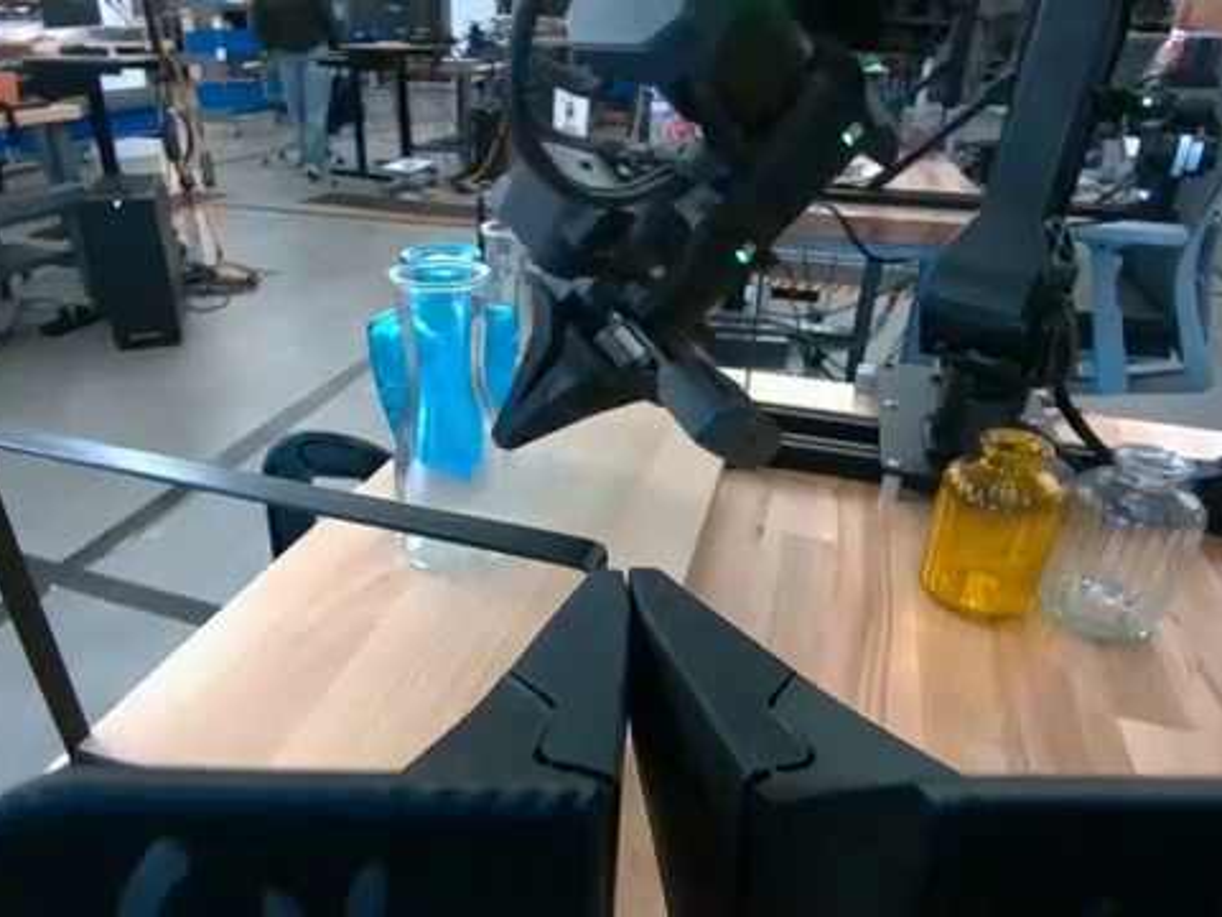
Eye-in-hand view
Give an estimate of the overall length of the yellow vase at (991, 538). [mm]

104

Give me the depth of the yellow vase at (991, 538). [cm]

43.7

